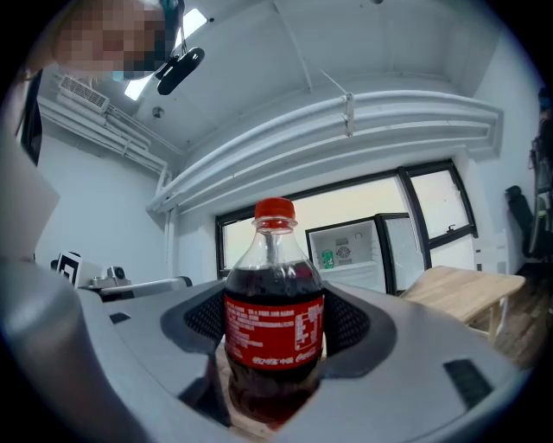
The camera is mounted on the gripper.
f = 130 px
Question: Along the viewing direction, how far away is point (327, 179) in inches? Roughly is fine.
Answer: 52

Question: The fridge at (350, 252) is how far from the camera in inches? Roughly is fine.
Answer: 32

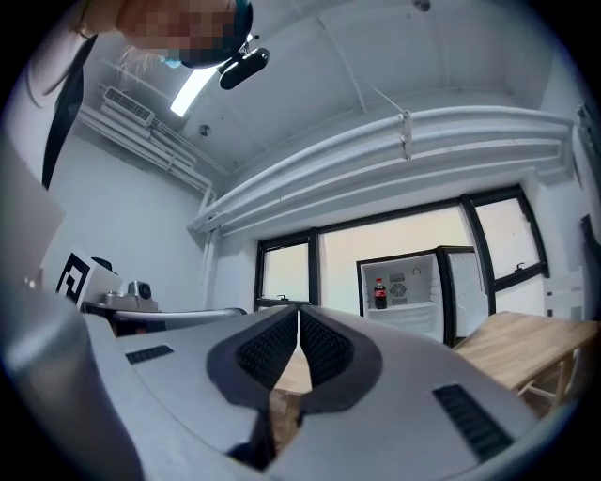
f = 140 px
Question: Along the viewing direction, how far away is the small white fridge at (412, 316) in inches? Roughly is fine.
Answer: 22

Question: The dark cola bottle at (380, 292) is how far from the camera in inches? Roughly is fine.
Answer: 25

